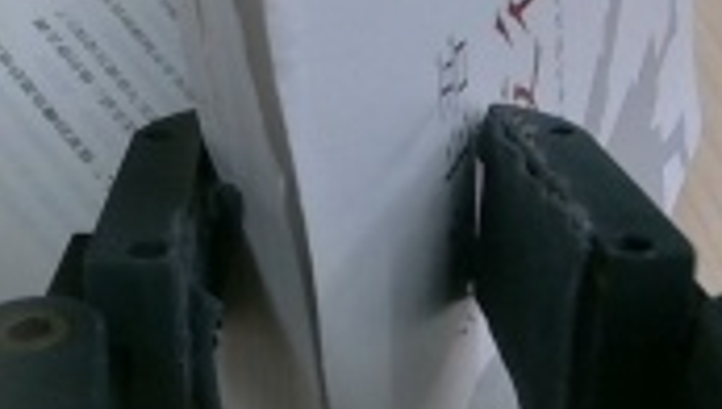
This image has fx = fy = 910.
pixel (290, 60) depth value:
7.9 centimetres
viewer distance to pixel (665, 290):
7.7 centimetres
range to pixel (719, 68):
33.4 centimetres
